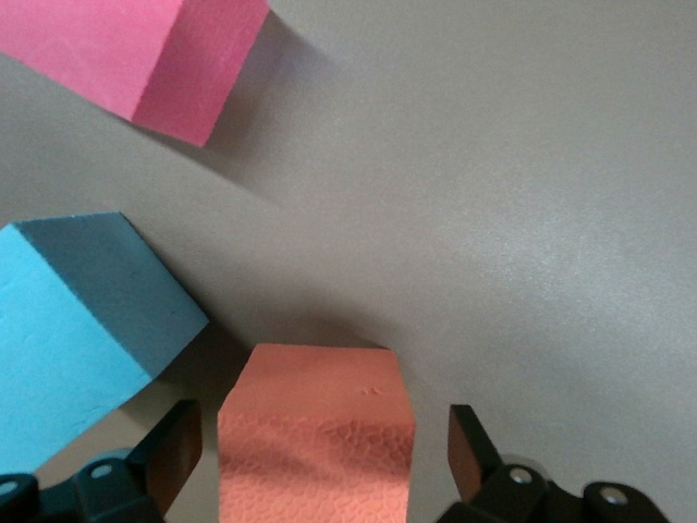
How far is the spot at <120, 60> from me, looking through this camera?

10.8 centimeters

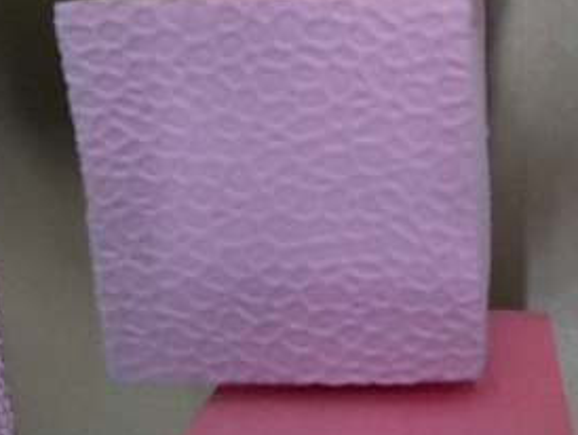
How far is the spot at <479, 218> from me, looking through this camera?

12.5 centimeters

